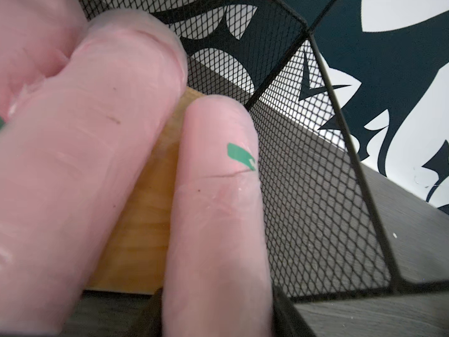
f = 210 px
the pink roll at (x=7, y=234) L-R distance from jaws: left 5 centimeters
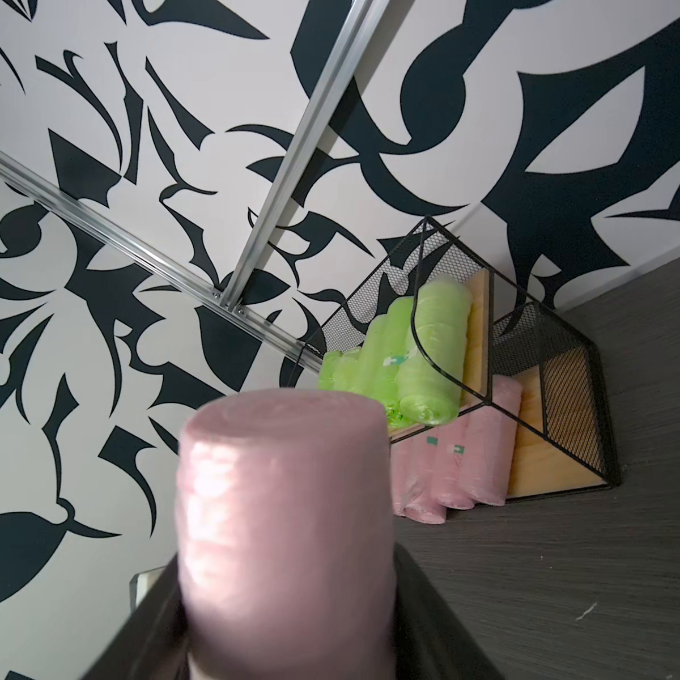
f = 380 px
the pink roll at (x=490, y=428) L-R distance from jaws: right 22 centimeters
